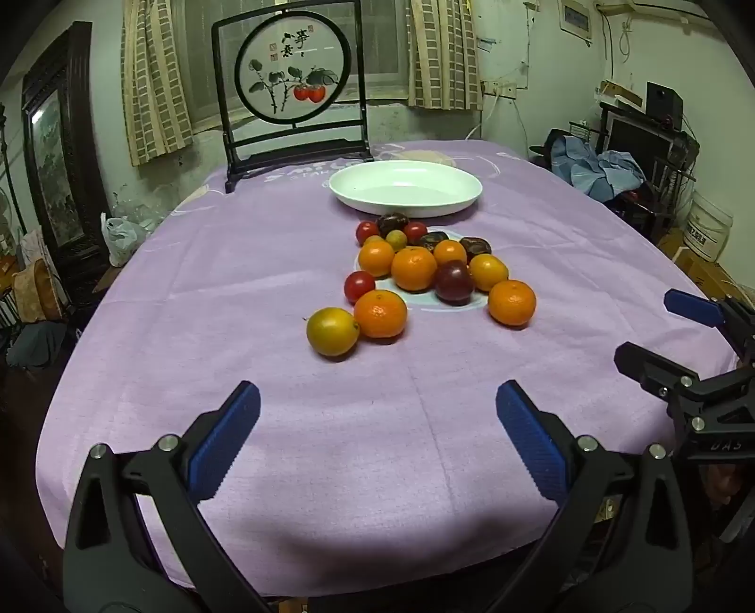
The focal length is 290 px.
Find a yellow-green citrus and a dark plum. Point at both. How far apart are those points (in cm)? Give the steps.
Yellow-green citrus: at (333, 330), depth: about 20.5 cm
Dark plum: at (453, 281), depth: about 24.7 cm
Gap in the image plane: about 10.5 cm
Depth gap = 24.7 - 20.5 = 4.2 cm
Total distance = sqrt(gap in the image plane^2 + depth gap^2) = sqrt(10.5^2 + 4.2^2) = 11.3 cm
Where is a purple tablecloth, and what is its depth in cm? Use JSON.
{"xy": [331, 425], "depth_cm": 17.5}
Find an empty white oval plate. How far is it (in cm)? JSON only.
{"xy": [406, 187], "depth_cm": 48.5}
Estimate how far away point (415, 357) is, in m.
0.217
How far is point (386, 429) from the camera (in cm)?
17.1
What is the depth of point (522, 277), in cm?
28.5
